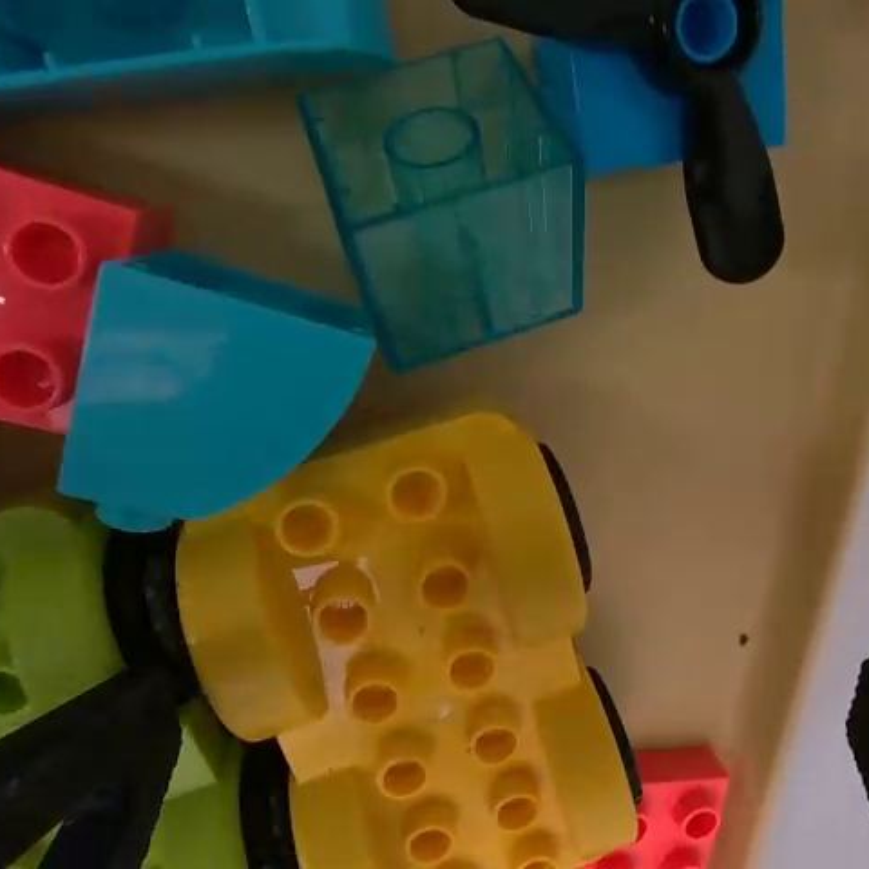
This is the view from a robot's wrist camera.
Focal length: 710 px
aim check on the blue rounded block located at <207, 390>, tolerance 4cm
no
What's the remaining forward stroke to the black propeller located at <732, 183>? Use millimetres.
Roughly 33mm ahead of the tips.
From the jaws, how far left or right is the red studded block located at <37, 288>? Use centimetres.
That's 6.3cm to the left.
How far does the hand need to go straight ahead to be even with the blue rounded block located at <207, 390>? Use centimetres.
Roughly 1.5cm ahead of the tips.
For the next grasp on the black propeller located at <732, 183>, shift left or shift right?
Right, no doubt.
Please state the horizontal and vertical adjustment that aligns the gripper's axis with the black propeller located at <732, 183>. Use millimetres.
Move the gripper 30mm to the right and 62mm up.
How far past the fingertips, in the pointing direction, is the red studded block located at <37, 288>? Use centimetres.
It's 2.1cm.
